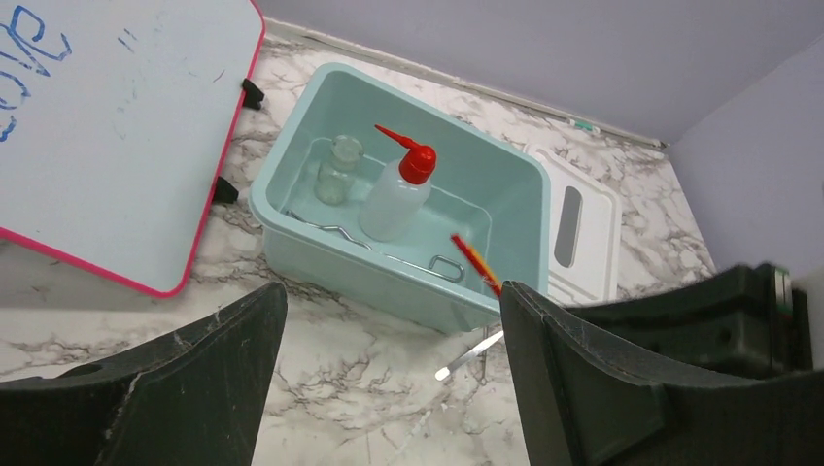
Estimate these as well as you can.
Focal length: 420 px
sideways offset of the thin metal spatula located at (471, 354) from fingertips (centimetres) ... right by 7.7
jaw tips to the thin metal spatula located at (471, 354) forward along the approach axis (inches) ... 5.5
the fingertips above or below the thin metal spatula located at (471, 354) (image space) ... above
